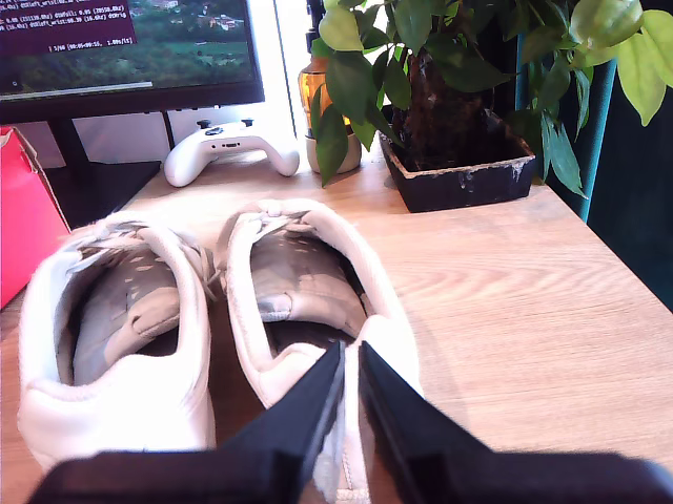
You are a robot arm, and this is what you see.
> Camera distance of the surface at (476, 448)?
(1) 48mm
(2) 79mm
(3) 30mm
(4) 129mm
(2) 79mm
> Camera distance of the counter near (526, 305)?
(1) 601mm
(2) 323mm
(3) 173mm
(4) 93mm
(2) 323mm
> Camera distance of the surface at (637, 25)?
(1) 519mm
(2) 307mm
(2) 307mm
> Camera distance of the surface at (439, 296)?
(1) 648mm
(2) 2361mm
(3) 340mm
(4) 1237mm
(3) 340mm
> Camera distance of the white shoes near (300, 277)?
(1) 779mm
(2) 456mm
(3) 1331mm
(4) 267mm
(4) 267mm
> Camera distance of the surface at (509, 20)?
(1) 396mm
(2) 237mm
(1) 396mm
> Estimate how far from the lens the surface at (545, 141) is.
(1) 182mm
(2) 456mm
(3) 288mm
(2) 456mm
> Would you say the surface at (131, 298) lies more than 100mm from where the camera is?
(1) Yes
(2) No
(1) Yes
